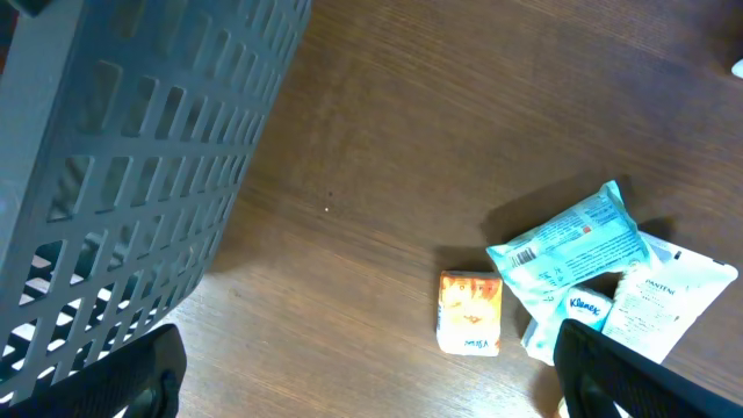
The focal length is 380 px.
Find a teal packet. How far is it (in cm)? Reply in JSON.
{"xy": [568, 246], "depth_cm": 32.1}
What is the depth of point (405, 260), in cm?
37.3
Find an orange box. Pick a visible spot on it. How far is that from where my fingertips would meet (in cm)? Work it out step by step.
Where the fingertips would meet: at (369, 343), depth: about 9.5 cm
Orange box: at (469, 312), depth: about 34.5 cm
Forward = object depth - fingertip depth = 34.5 - 9.5 = 25.0 cm
Right of the fingertips: about 8.9 cm
Down from the fingertips: about 6.0 cm
Total distance = sqrt(forward^2 + right^2 + down^2) = sqrt(25.0^2 + 8.9^2 + 6.0^2) = 27.2 cm
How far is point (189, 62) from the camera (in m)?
0.188
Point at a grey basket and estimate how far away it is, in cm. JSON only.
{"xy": [141, 174], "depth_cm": 19.6}
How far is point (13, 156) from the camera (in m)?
0.116
